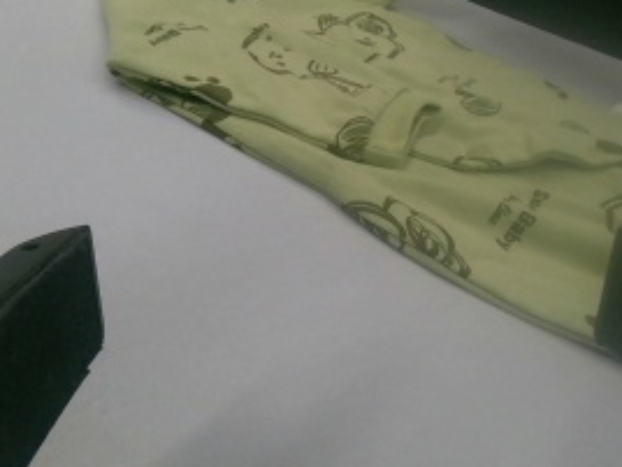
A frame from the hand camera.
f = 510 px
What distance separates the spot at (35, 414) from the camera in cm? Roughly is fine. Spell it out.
seven centimetres

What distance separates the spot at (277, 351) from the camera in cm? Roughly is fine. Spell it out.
sixteen centimetres

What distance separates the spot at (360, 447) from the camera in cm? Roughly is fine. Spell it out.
fourteen centimetres

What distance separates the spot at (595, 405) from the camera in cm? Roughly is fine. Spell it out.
seventeen centimetres

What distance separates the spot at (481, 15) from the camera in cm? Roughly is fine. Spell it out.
forty-eight centimetres

